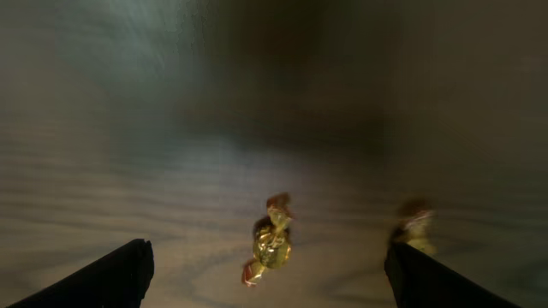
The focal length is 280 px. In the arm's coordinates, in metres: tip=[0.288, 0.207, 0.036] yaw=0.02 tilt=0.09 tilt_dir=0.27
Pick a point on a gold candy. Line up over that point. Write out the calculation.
Gold candy: at (271, 231)
Going straight down, the gripper lands at: (266, 172)
Gap right in the image ≈ 0.002 m
Gap up in the image ≈ -0.037 m
Image right, in the arm's axes = (cos(yaw), sin(yaw)) = (cos(0.02), sin(0.02)) = (1.000, 0.020)
Image up, in the arm's axes = (-sin(yaw), cos(yaw)) = (-0.020, 1.000)
Move = gap right × image right + gap up × image up = 0.002 × (1.000, 0.020) + (-0.037) × (-0.020, 1.000) = (0.003, -0.037) m
Goal = tip + move = (0.288, 0.207) + (0.003, -0.037) = (0.291, 0.170) m
Length of the move = √(0.003² + (-0.037)²) = 0.037 m
Already lined up (within 0.02 m)? 0.037 ≥ 0.02, so no
